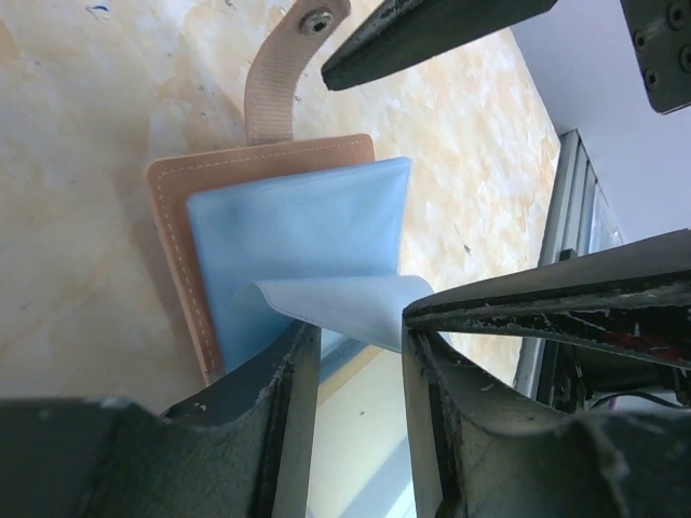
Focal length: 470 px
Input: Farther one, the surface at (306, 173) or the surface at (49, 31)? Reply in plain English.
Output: The surface at (306, 173) is the farther one.
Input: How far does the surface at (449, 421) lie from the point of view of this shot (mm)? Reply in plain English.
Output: I'd estimate 72 millimeters.
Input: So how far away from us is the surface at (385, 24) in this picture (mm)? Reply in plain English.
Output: It's 103 millimeters away.
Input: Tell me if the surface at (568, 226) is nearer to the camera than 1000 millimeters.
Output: yes
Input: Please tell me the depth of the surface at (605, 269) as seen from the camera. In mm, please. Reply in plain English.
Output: 98 millimeters from the camera.
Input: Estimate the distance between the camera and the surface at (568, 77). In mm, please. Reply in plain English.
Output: Looks like 519 millimeters.
